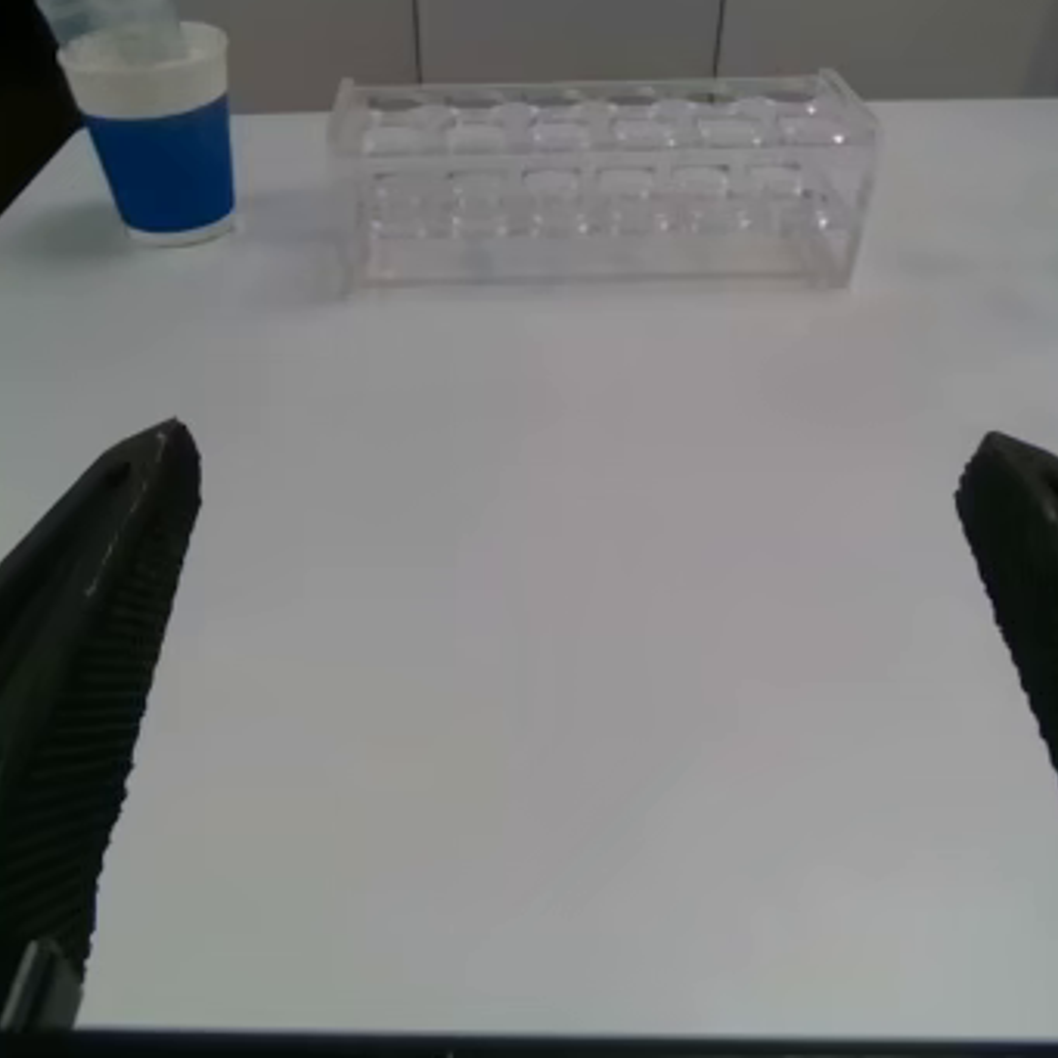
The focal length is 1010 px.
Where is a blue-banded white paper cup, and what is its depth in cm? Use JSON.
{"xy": [153, 107], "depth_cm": 45.8}
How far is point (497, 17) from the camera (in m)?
1.29
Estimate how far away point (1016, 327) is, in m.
0.43
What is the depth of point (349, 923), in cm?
23.5
